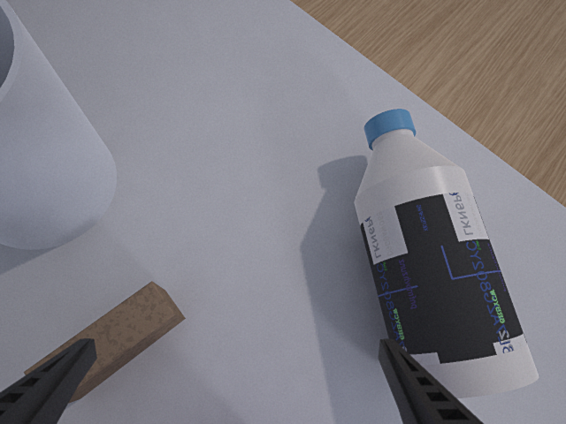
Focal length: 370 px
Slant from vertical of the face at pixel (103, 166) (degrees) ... 0 degrees
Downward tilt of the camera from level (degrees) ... 70 degrees
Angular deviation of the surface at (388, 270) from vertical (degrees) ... 21 degrees
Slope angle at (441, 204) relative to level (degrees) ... 5 degrees
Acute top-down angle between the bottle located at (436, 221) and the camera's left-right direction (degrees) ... 80 degrees
